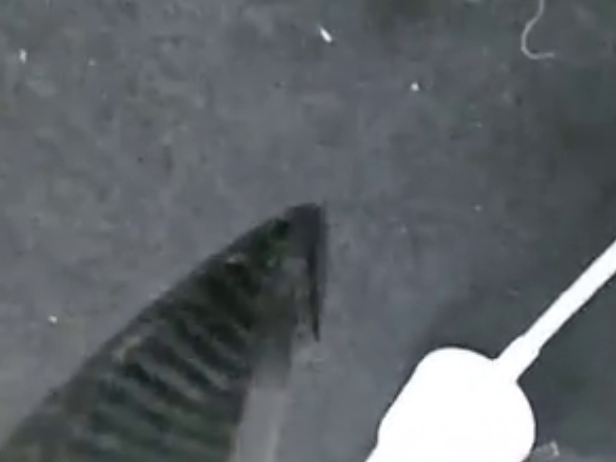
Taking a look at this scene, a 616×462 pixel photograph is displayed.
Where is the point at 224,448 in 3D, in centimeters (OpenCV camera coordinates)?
(-0.8, 2.0, 9.6)

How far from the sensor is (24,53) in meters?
0.15

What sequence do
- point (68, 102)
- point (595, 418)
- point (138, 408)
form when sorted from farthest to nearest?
point (595, 418), point (68, 102), point (138, 408)

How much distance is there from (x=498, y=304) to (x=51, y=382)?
0.284 feet

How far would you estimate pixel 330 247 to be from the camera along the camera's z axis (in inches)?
6.44

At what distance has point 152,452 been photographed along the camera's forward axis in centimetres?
9.5

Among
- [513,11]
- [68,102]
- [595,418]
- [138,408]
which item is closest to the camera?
[138,408]

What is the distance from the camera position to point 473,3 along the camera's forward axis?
13.3cm

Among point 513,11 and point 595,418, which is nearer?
point 513,11

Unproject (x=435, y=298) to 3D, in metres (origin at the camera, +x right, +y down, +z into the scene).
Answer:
(0.022, 0.012, 0.167)

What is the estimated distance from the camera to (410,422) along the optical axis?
183mm

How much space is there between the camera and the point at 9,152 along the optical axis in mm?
161

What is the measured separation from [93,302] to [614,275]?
9.1cm

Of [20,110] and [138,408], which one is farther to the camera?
[20,110]

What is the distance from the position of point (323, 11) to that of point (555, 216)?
0.167 ft

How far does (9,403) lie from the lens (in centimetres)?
19.8

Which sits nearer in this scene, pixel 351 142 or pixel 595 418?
pixel 351 142

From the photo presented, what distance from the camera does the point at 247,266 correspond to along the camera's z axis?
118 millimetres

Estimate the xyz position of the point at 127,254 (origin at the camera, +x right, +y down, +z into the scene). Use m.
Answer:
(-0.031, 0.004, 0.170)

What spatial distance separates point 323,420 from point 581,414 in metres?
0.05

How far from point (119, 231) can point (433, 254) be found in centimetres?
5.3

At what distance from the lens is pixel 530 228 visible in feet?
0.51

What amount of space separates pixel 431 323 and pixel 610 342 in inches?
1.25
